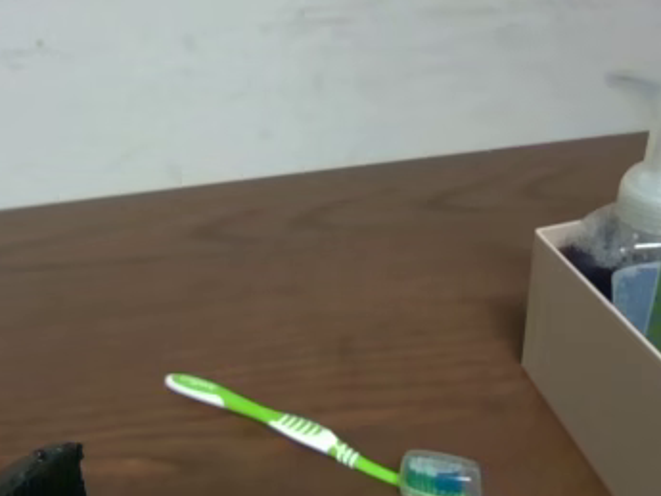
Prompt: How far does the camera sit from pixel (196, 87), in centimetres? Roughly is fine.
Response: 57

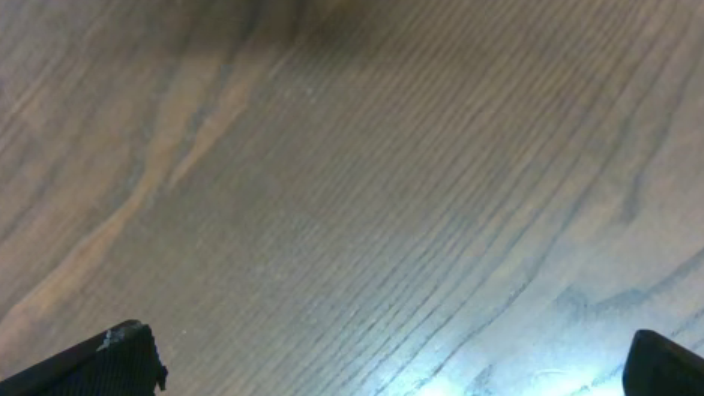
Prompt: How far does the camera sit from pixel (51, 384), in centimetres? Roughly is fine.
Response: 7

